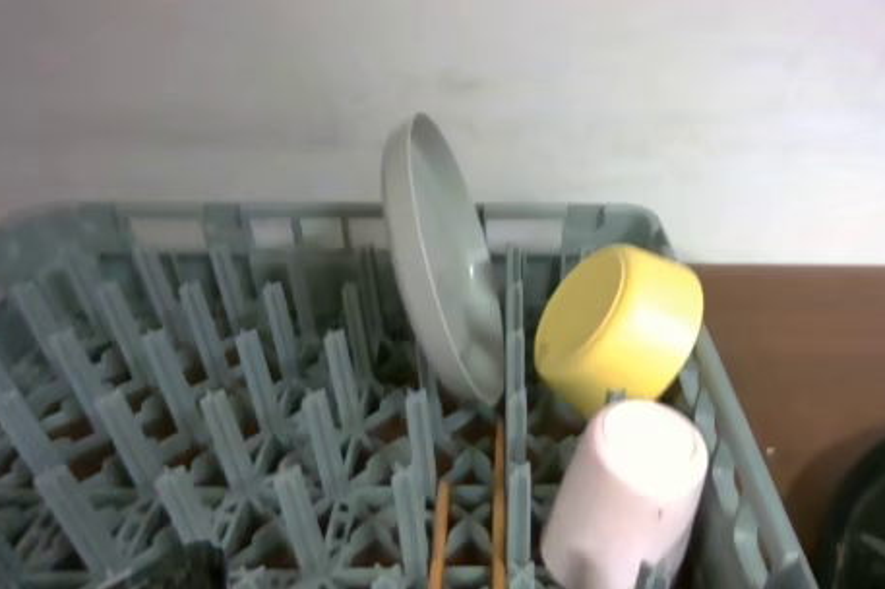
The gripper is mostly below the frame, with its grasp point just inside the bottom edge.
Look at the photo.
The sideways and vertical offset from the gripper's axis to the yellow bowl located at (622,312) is 4.9 cm to the right and 6.4 cm down.
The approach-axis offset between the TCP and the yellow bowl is 25.4 cm.
